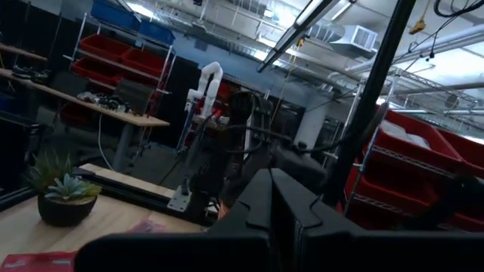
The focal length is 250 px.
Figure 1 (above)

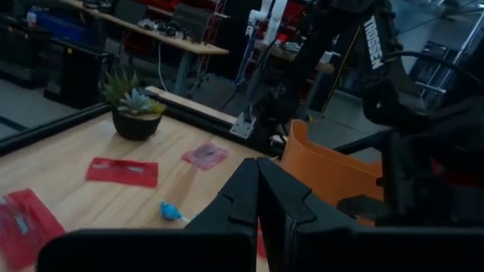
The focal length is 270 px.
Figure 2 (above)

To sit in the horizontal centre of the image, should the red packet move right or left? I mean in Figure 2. Right.
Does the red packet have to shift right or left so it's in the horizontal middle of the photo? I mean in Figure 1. Right.
